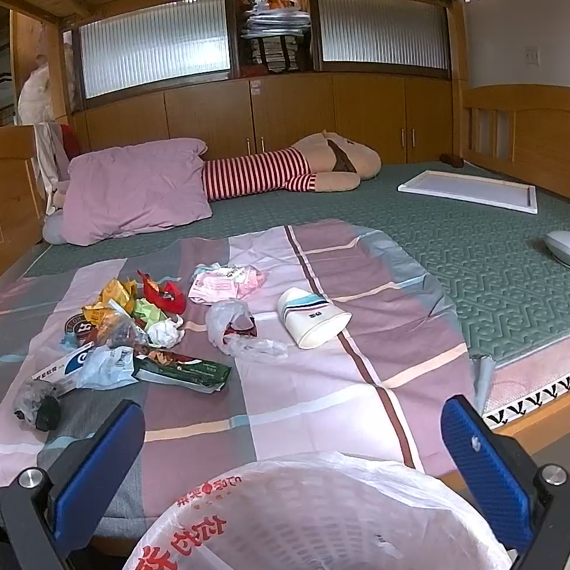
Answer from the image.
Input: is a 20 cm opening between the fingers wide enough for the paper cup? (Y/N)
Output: Y
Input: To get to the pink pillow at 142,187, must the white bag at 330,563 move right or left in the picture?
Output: left
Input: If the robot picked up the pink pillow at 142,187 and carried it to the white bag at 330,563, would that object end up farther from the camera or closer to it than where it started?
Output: closer
